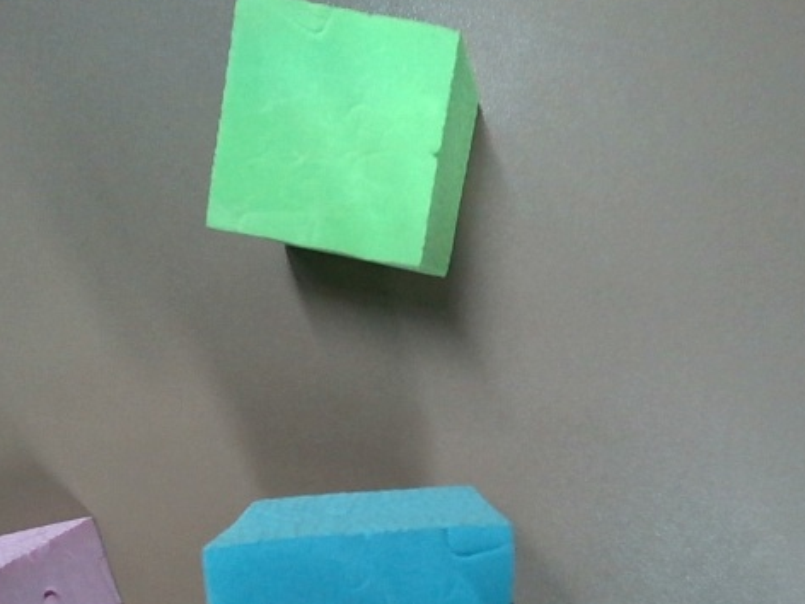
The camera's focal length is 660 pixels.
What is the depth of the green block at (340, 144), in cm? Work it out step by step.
Physical size ≈ 6.0 cm
Edge pixels: (320, 251), (365, 14)
Size in the image = √((365 - 320)² + (251 - 14)²) = 241 px
Depth = focal length · physical size / size in the image = 660 · 6.0 / 241 = 16.4 cm
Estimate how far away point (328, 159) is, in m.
0.171
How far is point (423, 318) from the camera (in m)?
0.233
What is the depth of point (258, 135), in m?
0.172
